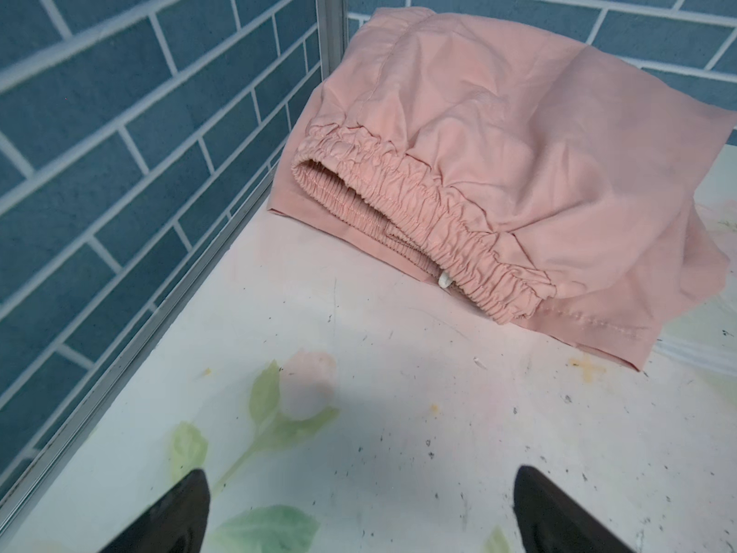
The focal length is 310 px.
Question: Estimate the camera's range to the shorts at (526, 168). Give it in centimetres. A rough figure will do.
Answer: 22 cm

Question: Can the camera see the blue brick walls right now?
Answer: Yes

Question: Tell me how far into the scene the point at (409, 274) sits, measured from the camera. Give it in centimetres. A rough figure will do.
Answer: 25 cm

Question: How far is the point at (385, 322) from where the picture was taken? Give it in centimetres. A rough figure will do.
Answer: 23 cm

